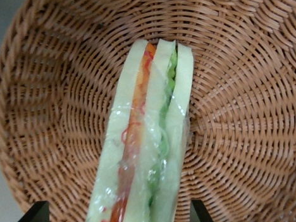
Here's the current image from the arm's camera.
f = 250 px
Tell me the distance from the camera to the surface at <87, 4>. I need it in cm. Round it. 19
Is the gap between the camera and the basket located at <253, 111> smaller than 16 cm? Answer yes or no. No.
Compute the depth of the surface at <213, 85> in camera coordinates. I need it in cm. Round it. 21
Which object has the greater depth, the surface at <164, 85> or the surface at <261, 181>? surface at <261, 181>
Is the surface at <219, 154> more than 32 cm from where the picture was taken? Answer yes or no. No.
